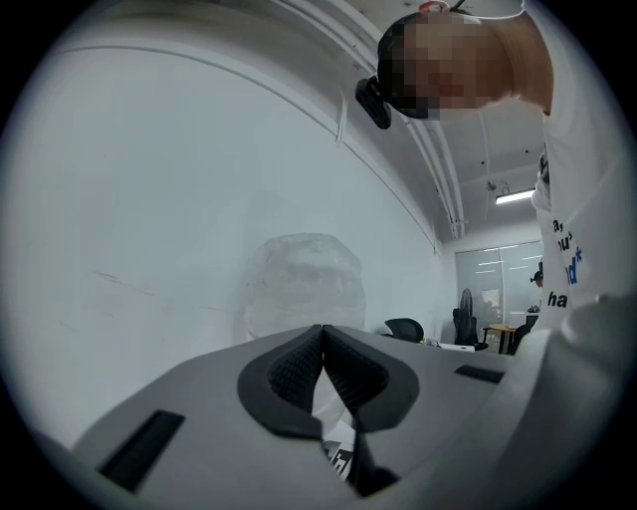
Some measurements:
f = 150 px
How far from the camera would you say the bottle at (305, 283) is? 9in
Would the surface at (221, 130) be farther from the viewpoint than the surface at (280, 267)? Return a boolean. True
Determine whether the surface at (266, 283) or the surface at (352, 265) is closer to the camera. The surface at (266, 283)
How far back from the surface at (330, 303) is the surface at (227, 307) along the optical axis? 4in
